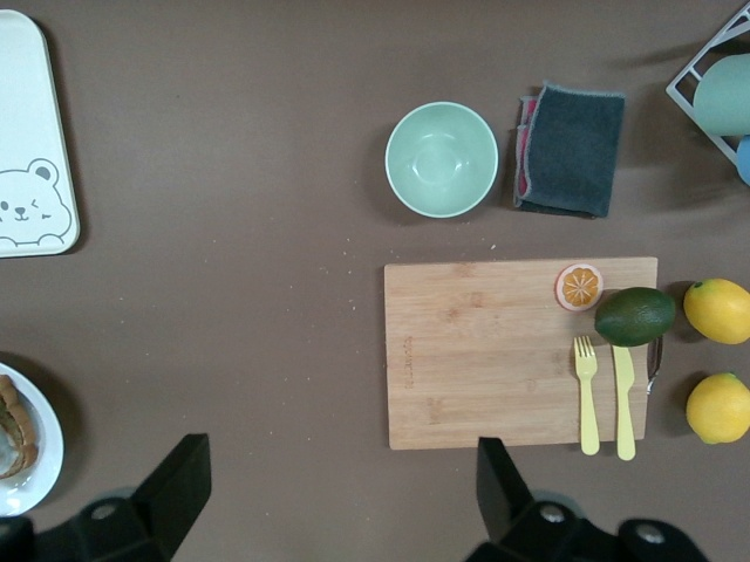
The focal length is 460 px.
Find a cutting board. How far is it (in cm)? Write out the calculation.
Position in the image: (481, 334)
Edges: (520, 261), (526, 444)
Span in the image = √((526 - 520)² + (444 - 261)²) = 183 px
Actual span ≈ 23.5 cm
Distance = focal length · actual span / span in the image = 460 · 23.5 / 183 = 59.1 cm
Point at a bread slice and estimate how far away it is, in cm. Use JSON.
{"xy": [19, 451], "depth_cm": 56.2}
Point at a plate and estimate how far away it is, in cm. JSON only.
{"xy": [21, 491], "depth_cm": 58.1}
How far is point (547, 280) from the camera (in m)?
0.540
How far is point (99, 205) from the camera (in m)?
0.537
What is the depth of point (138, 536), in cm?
9.7
